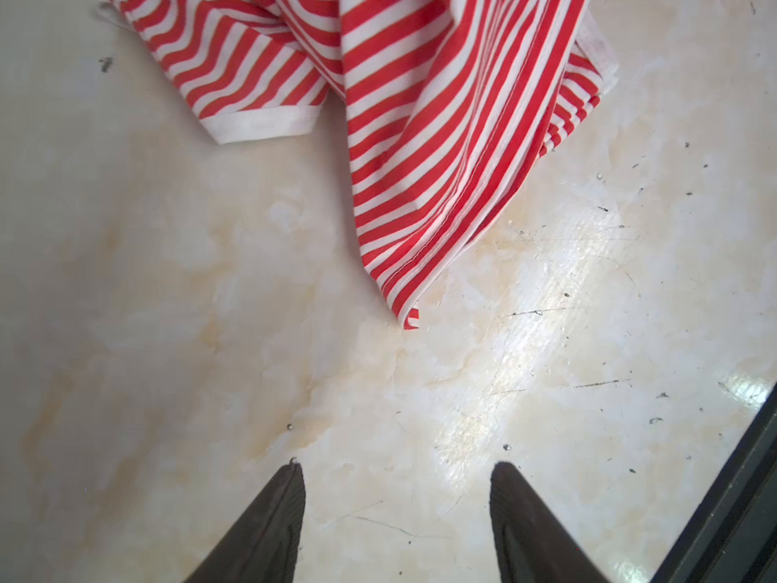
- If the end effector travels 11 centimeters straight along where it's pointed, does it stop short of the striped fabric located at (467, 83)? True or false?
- False
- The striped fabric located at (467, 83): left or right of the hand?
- Going by the photo, right.
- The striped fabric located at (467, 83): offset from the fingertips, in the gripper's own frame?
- You'd move 2.8 centimeters right, 9.6 centimeters up and 7.5 centimeters forward.
